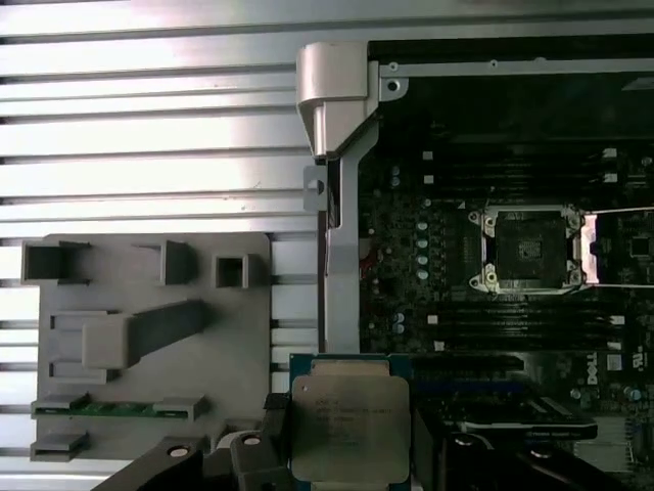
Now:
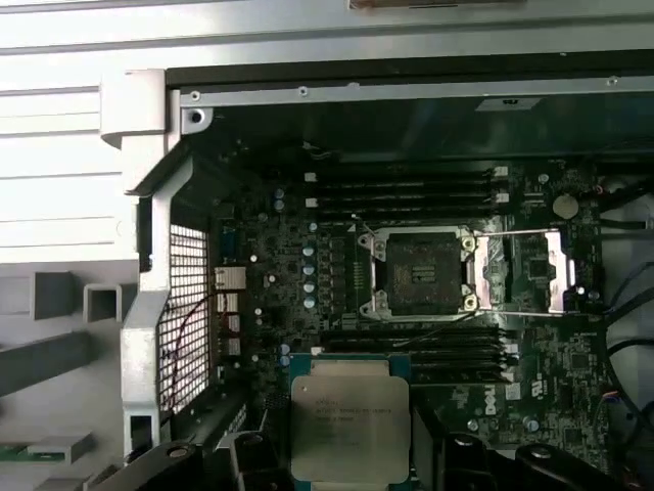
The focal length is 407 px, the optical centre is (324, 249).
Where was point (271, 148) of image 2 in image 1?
[401, 126]
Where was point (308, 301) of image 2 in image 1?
[421, 273]
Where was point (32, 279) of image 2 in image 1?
[163, 247]
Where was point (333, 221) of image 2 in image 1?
[444, 198]
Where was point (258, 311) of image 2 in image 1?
[375, 281]
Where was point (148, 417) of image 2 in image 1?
hidden
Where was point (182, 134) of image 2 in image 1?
[379, 101]
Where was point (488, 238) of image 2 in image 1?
[597, 216]
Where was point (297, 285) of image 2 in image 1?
[410, 258]
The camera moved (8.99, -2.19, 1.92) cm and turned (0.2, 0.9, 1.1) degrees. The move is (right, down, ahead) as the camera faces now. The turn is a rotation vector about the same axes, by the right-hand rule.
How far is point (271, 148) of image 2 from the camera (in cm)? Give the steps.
In image 1: (401, 126)
Lens distortion: small
Without the rotation = (401, 126) rotated by (-0.2, -0.9, -1.1) degrees = (392, 127)
Disparity in x = 392 - 271 = 121 px
Pixels from centre = 392 - 324 = 68 px
Depth = (focal length · move right - pixels from centre · move ahead) / disparity = (407 · 8.99 - 68 · 1.92) / 121 = (3658.93 - 130.56) / 121 = 3528.37 / 121 = 29.2 cm
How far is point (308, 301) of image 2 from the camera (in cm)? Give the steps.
In image 1: (421, 273)
Lens distortion: small
Without the rotation = (421, 273) rotated by (-0.2, -0.9, -1.1) degrees = (415, 273)
Disparity in x = 415 - 308 = 107 px
Pixels from centre = 415 - 324 = 91 px
Depth = (focal length · move right - pixels from centre · move ahead) / disparity = (407 · 8.99 - 91 · 1.92) / 107 = (3658.93 - 174.72) / 107 = 3484.21 / 107 = 32.6 cm
